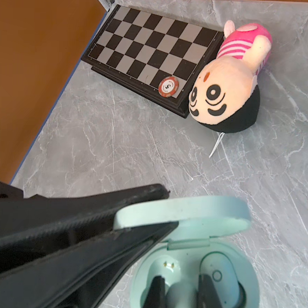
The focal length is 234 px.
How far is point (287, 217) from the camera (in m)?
0.327
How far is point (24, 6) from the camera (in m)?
0.543
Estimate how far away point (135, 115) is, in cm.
49.3
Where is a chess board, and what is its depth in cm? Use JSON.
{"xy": [146, 41], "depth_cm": 49.4}
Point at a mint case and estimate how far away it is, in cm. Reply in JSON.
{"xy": [247, 298], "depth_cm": 9.8}
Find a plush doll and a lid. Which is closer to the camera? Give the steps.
Plush doll: at (225, 96), depth: about 32.1 cm
Lid: at (203, 210), depth: about 8.7 cm
Depths: 8.7 < 32.1
Answer: lid
